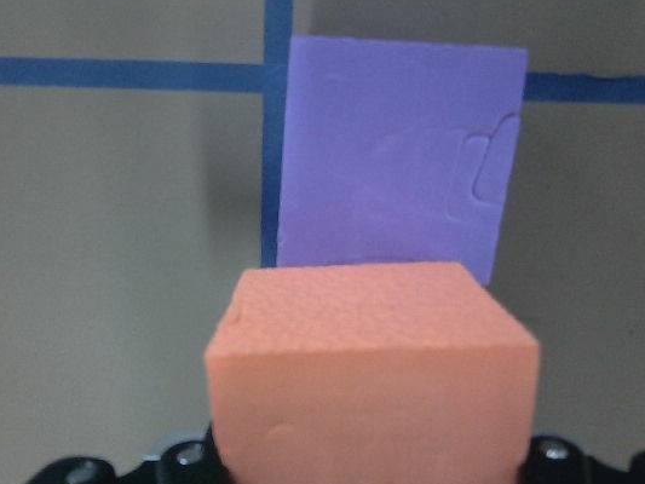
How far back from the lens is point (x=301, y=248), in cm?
15
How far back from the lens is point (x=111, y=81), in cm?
20
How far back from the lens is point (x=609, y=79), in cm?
19
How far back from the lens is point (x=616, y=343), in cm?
22
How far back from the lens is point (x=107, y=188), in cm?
21
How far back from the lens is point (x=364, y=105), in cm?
14
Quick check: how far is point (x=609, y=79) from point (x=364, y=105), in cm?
10
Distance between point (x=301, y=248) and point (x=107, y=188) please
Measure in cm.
10
